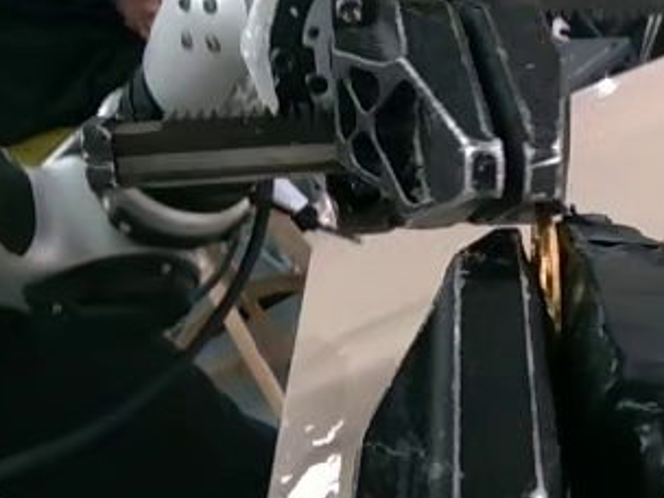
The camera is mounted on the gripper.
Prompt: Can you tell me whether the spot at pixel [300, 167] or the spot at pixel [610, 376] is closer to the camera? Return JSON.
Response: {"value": "spot at pixel [610, 376]"}

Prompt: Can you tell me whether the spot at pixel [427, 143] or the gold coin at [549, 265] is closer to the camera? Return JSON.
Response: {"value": "gold coin at [549, 265]"}

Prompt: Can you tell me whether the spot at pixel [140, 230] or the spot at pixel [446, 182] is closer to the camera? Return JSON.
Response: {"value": "spot at pixel [446, 182]"}

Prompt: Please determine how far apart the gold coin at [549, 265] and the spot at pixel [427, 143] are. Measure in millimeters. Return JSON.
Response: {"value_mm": 30}

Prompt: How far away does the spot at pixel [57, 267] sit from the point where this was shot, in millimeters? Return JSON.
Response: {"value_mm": 314}

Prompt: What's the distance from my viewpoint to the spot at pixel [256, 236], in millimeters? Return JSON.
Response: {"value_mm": 357}

